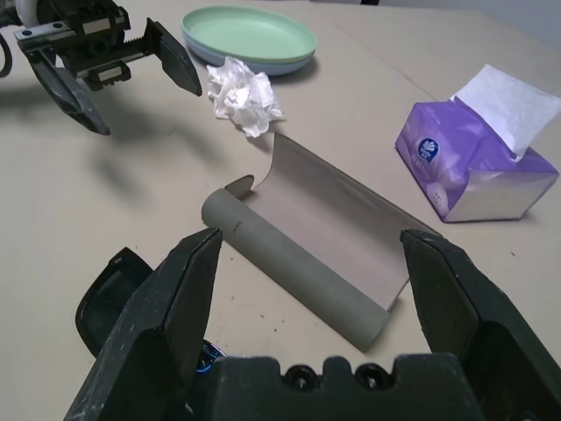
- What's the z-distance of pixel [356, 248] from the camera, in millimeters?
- Estimated at 290 millimeters.
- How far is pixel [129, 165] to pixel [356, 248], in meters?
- Close to 0.208 meters.
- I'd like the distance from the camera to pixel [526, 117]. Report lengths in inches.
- Around 12.0 inches.
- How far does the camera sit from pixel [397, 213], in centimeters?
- Around 25.8 centimeters.
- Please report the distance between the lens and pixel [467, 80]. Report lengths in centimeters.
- Around 61.3 centimeters.
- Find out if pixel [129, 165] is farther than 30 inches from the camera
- no
